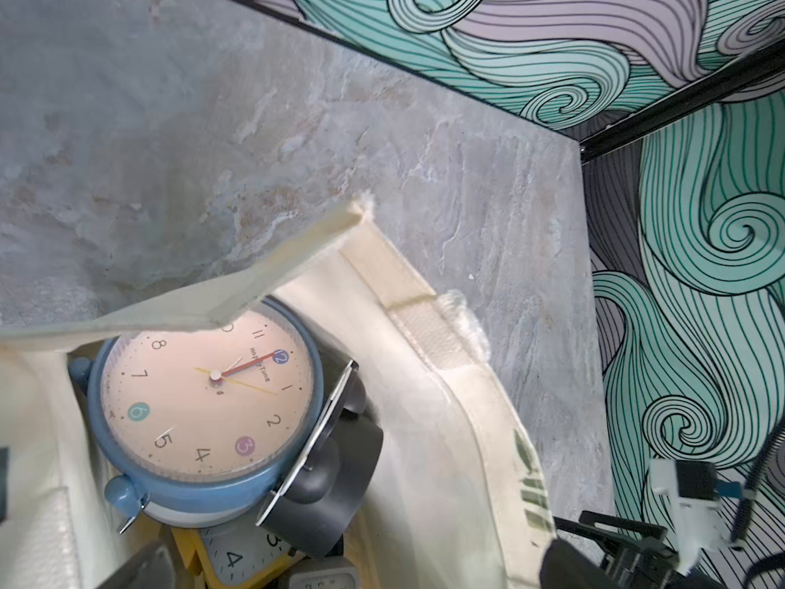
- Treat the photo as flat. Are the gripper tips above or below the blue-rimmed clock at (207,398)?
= below
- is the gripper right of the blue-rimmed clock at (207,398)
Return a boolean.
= true
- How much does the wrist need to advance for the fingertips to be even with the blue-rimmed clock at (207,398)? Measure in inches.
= 4.3
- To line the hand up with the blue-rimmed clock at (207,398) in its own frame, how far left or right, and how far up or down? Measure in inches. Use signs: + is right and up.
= (-3.2, -1.4)
